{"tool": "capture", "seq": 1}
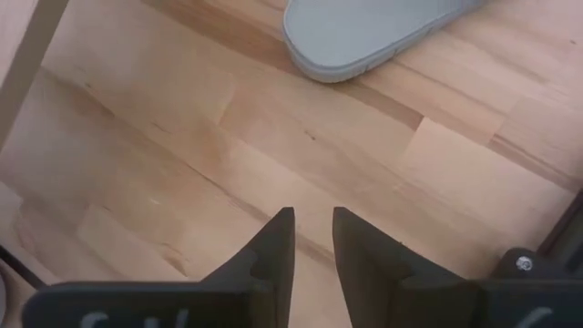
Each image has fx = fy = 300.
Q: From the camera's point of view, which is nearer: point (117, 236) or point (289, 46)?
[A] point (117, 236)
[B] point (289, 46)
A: B
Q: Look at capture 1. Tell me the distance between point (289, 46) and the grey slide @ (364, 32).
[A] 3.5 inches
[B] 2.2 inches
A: B
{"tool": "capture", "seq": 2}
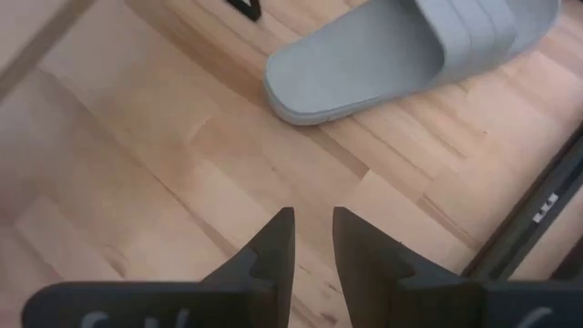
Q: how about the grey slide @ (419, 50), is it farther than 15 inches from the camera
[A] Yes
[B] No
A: B
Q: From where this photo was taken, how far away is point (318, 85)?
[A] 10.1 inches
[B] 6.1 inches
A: A
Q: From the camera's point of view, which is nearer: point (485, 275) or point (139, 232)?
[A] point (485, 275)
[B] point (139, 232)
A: A
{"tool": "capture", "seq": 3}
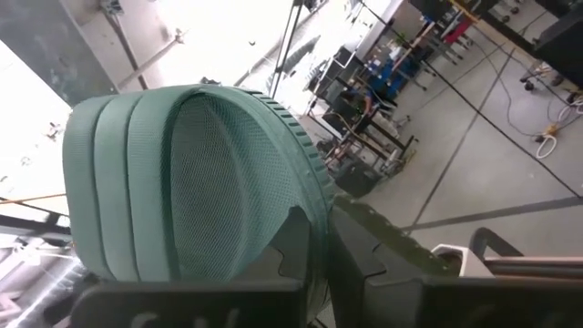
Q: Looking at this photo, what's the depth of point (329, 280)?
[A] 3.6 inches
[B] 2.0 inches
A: A
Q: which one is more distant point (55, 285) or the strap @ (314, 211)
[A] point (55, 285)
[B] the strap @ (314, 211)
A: A
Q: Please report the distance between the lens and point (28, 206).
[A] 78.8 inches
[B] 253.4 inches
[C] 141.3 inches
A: A
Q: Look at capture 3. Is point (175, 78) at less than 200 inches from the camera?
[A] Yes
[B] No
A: A
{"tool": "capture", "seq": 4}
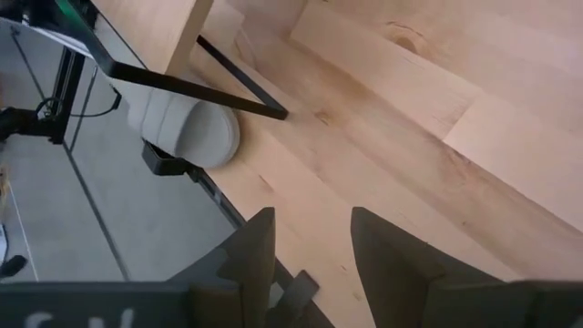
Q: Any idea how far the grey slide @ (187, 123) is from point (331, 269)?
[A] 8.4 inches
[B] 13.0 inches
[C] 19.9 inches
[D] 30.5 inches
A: A
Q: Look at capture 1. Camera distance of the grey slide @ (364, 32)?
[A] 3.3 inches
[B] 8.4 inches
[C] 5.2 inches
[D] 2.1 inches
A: B
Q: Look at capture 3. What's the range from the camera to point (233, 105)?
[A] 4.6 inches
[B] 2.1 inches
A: A
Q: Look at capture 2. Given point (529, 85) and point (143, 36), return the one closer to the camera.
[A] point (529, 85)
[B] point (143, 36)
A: A
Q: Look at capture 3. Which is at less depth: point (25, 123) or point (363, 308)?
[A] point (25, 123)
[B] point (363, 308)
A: B
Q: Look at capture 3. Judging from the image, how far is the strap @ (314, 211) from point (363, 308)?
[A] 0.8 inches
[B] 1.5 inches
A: B
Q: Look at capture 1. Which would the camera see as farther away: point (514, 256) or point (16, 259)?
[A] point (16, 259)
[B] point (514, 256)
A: A
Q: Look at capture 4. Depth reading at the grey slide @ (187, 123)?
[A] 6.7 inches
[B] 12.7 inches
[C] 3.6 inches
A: B
